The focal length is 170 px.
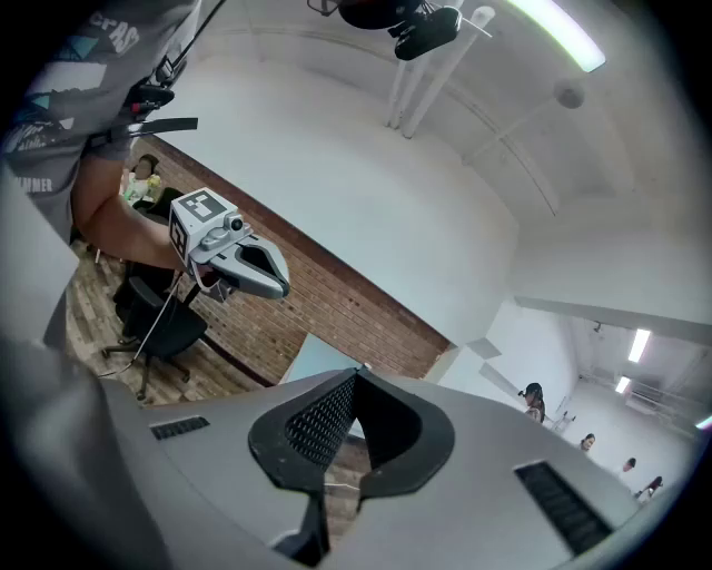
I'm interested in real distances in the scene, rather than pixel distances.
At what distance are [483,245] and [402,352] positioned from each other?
1.334m

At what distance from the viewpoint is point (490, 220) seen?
4.607ft

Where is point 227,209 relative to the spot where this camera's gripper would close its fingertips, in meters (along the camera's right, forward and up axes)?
(-0.179, 0.086, 0.164)

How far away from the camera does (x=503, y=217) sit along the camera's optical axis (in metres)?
1.428

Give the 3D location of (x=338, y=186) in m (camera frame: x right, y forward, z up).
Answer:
(-0.148, 1.212, 0.801)

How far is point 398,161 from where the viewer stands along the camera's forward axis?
125.0 centimetres

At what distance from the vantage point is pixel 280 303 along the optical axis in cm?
136.3

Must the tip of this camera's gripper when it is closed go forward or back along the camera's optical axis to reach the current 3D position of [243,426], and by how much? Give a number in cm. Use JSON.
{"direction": "back", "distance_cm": 6.5}

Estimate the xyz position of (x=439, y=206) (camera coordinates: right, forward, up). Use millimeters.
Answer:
(739, 1324, 720)

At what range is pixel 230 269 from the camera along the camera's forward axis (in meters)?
0.180

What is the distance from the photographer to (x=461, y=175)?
4.363 ft

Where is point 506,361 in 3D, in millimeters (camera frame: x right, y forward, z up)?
(1801, 1517, -897)

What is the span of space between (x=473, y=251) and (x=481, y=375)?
152.9cm

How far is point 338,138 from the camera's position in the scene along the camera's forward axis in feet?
3.854

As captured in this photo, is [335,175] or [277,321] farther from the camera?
[277,321]

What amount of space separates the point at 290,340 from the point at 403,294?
1053mm

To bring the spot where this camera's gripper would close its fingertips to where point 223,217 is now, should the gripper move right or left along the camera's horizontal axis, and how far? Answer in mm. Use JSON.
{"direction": "left", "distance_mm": 179}

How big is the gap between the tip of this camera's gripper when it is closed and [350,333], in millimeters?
1402

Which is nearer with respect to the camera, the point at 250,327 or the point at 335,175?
the point at 335,175

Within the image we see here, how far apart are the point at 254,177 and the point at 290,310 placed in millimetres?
1184

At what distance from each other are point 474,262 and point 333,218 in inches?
53.15

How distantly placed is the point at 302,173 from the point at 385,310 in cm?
137.0

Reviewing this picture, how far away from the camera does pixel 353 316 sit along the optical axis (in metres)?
1.452

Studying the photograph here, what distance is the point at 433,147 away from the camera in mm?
1274
